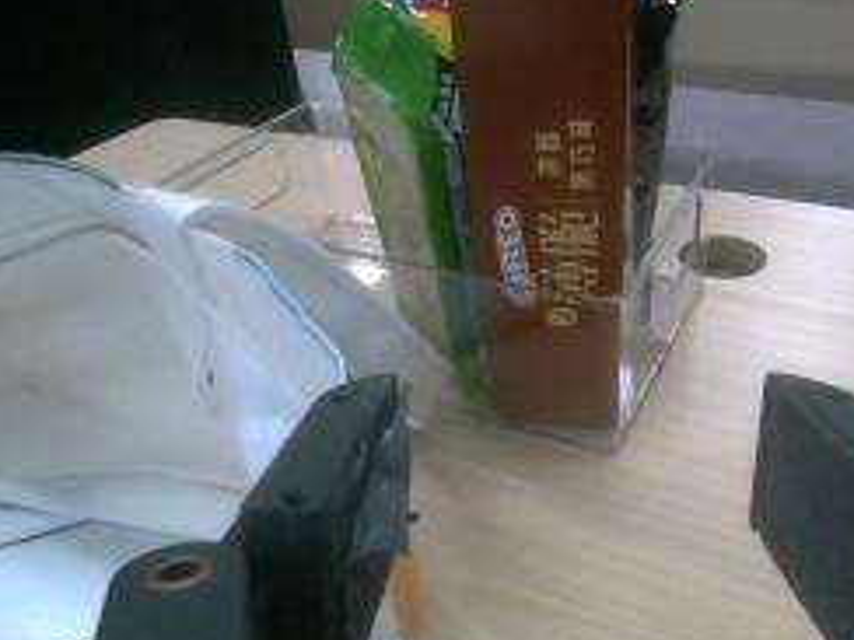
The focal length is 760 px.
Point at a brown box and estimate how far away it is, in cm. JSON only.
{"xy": [544, 8], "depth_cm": 22.0}
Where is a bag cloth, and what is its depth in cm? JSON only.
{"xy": [40, 403], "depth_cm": 32.1}
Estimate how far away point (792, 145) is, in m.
2.03
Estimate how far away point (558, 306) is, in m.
0.28
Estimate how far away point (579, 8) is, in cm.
21.9
